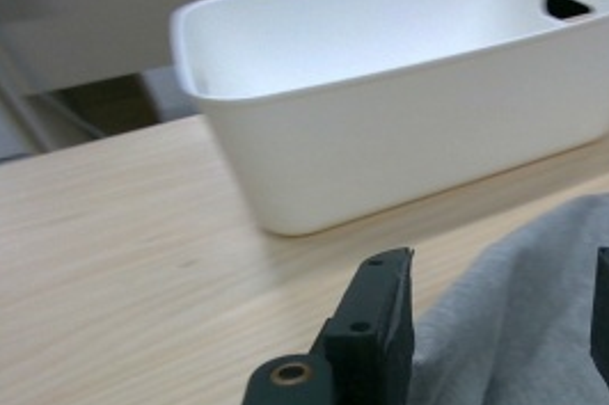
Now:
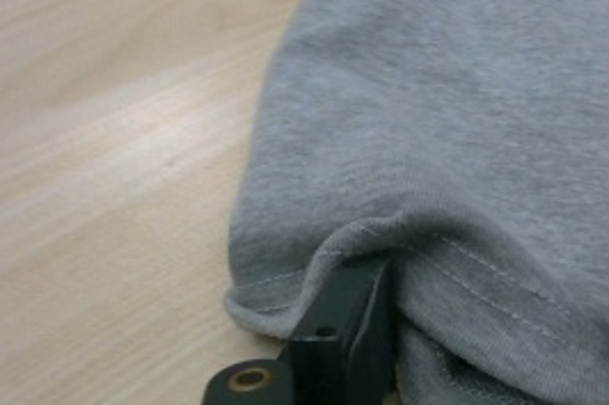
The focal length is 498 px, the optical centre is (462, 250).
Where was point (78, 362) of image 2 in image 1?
out of view
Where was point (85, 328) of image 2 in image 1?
out of view
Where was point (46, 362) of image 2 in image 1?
out of view
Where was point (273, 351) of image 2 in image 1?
on the gripper
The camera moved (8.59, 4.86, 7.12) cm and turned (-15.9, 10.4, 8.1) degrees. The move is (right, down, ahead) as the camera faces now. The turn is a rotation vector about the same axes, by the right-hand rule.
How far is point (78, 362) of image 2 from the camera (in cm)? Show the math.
Match in image 1: out of view, so can't triangulate
Depth: about 10.9 cm
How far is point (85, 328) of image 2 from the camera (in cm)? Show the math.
Match in image 1: out of view, so can't triangulate
Depth: about 11.4 cm
